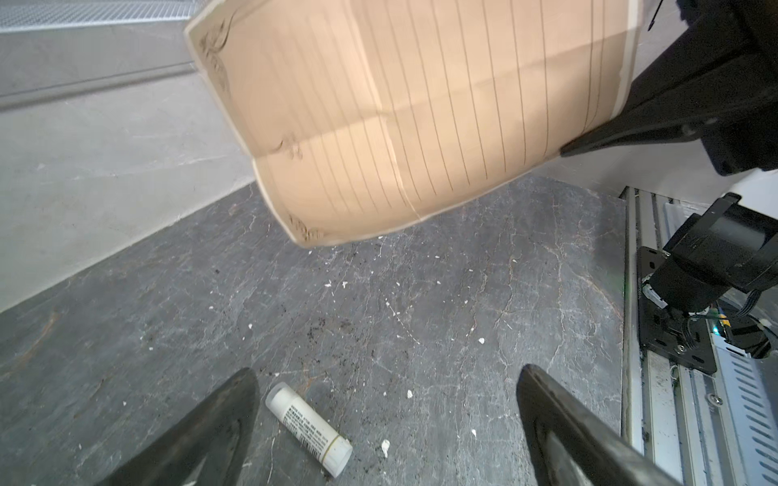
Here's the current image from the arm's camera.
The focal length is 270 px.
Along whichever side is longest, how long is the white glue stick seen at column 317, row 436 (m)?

0.099 meters

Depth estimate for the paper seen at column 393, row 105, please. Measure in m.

0.131 meters

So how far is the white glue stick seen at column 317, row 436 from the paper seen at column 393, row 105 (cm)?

27.1 centimeters

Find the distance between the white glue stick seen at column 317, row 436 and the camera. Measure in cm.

25.0 centimeters

